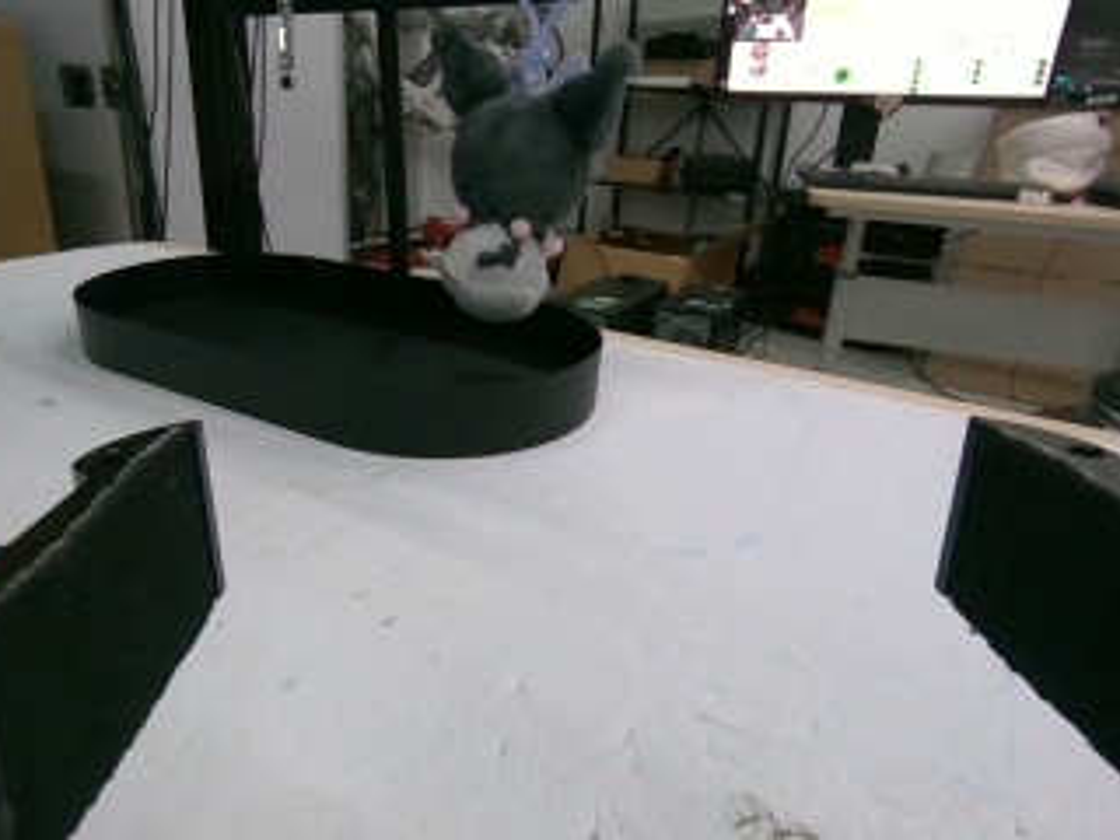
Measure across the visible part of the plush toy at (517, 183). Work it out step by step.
Real span ≈ 11.8 cm
Endpoints: (502, 321), (533, 53)
Apparent span = √((533 - 502)² + (321 - 53)²) = 270 px
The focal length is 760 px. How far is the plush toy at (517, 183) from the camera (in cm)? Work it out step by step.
Distance = focal length × real span / apparent span = 760 × 11.8 / 270 = 33.2 cm
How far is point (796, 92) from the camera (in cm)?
154.5
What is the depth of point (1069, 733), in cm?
17.8
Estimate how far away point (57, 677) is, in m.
0.060
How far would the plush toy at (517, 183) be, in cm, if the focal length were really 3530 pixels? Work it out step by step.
Distance = focal length × real span / apparent span = 3530 × 11.8 / 270 = 154.3 cm
